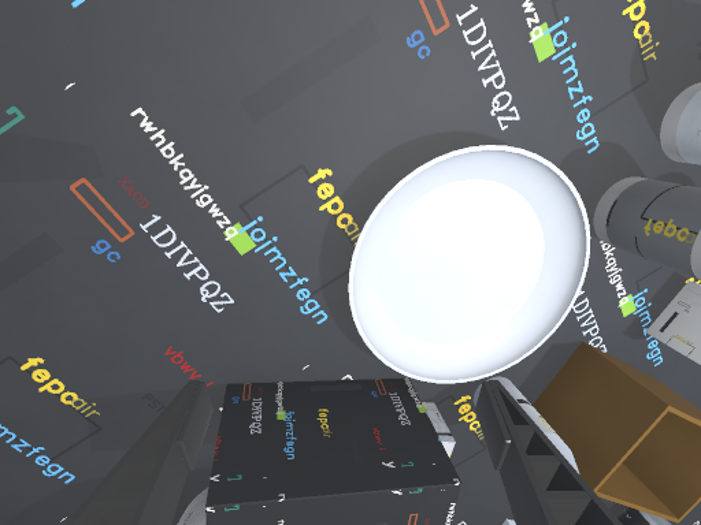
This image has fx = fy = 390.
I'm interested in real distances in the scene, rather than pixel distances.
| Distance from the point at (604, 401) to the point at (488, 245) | 0.188m |
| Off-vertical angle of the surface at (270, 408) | 0 deg |
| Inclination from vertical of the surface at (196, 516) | 17 deg |
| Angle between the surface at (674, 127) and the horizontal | 89 deg |
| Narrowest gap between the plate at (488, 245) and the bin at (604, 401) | 0.070m |
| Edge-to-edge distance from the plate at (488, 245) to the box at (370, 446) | 0.017m |
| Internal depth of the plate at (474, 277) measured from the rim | 0.021m |
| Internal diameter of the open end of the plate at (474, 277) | 0.206m |
